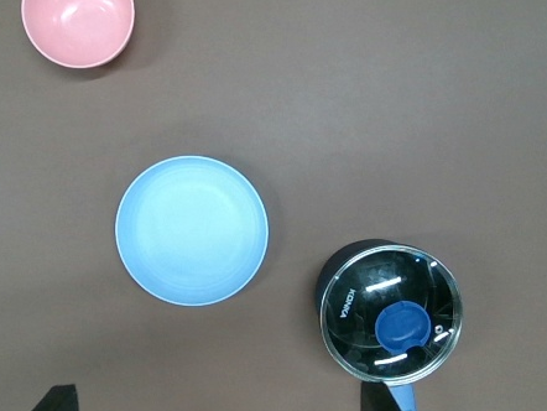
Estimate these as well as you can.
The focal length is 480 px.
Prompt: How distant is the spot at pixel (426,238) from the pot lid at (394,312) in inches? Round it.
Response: 6

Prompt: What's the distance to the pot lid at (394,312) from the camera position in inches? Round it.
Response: 21

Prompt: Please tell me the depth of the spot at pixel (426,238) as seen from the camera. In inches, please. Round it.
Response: 26

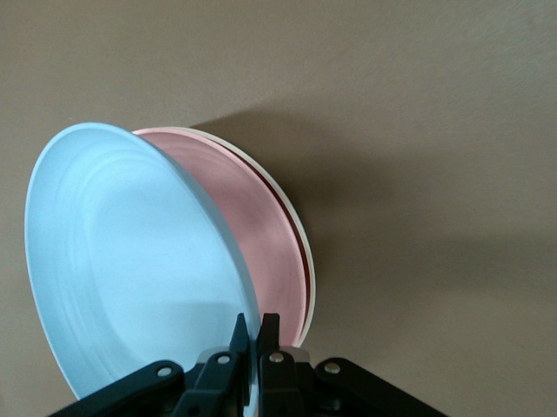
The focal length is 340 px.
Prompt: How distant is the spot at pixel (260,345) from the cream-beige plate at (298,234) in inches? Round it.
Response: 3

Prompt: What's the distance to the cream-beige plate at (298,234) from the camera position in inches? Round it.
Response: 8

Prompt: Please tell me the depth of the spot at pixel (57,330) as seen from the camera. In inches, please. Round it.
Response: 9

